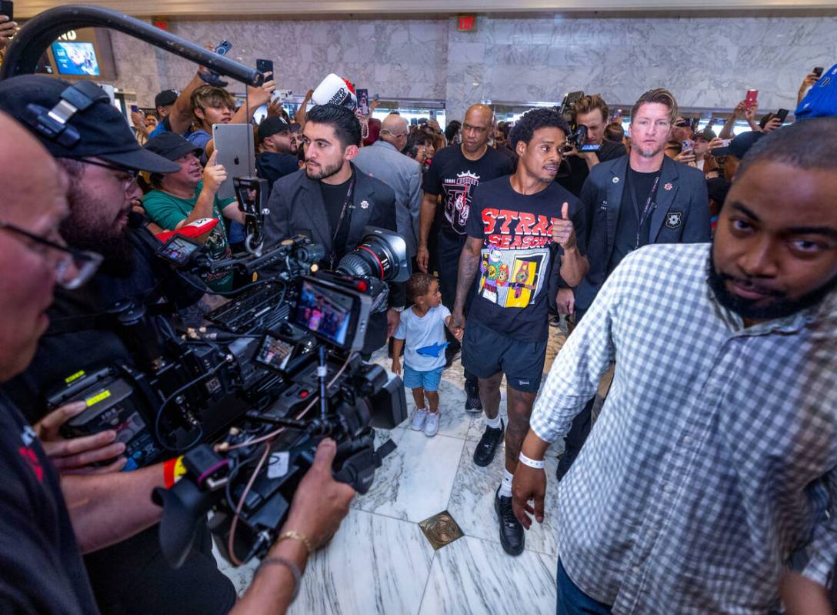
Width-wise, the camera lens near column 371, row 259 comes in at 0.10 metres.
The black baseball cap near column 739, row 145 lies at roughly 1.86 metres from the camera.
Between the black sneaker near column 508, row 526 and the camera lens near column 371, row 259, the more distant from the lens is the black sneaker.
